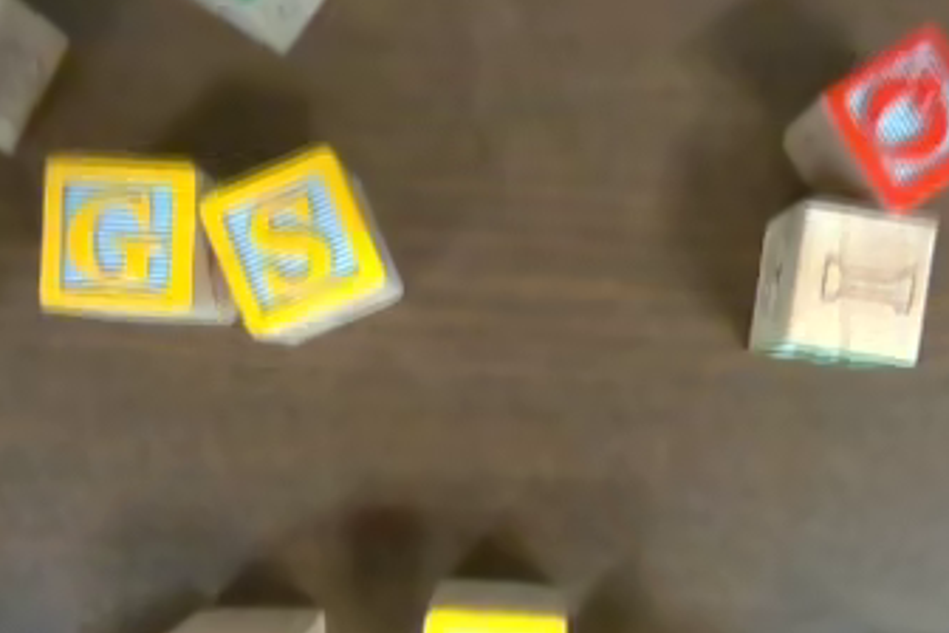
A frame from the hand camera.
### Considering only width, is the yellow block seen at (117, 252) too wide to pass between fingers opened to 0.7 inches? Reply YES or NO.
YES

### To bring the yellow block seen at (117, 252) to the red-edged cube seen at (896, 134), is the motion to the right or to the left in the image?
right

### In image coordinates, must the yellow block seen at (117, 252) move up or down to reach the red-edged cube seen at (896, 134)?
up

